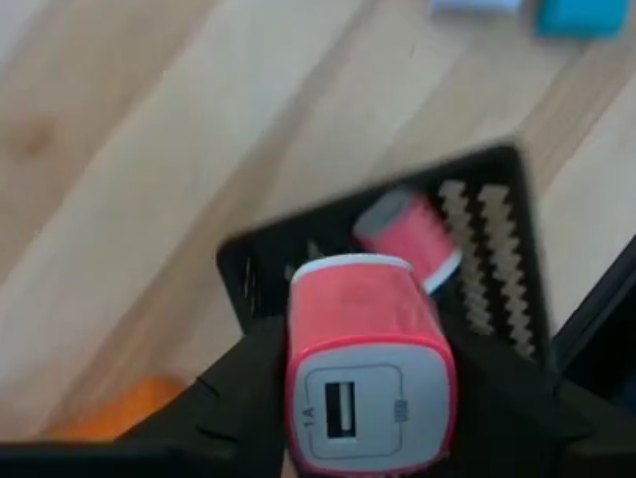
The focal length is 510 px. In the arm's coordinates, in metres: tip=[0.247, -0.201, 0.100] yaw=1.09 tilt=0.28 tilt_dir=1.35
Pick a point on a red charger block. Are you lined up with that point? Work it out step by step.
Red charger block: pixel (365, 365)
Where the gripper would land: (365, 334)
Error right in the image ≈ -0.010 m
Error up in the image ≈ 0.007 m (measured in the arm's xy plane; from this camera angle, the point appears below the landing spot)
Image right, in the arm's axes = (cos(yaw), sin(yaw)) = (cos(1.09), sin(1.09)) = (0.462, 0.887)
Image up, in the arm's axes = (-sin(yaw), cos(yaw)) = (-0.887, 0.462)
Move = error right × image right + error up × image up = -0.010 × (0.462, 0.887) + 0.007 × (-0.887, 0.462) = (-0.011, -0.006) m
Target = tip + move = (0.247, -0.201) + (-0.011, -0.006) = (0.236, -0.207) m
Distance to move = √((-0.011)² + (-0.006)²) = 0.013 m
Lined up (within 0.02 m)? 0.013 < 0.02, so yes
